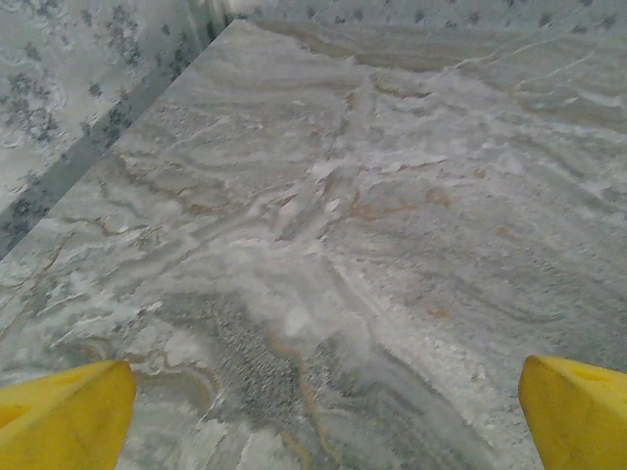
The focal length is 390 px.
[INFO] camera depth of pixel 585,397: 7.1 cm
[INFO] which farther pixel 377,444 vs pixel 247,74: pixel 247,74
[INFO] more distant: pixel 564,264 or pixel 567,123: pixel 567,123
[INFO] estimated 3D distance, pixel 585,397 to pixel 567,123: 24.2 cm
[INFO] pixel 51,357 distance from viewpoint: 18.2 cm
[INFO] distance camera to pixel 464,425: 14.8 cm
[INFO] pixel 377,444 distance from pixel 247,74: 30.3 cm
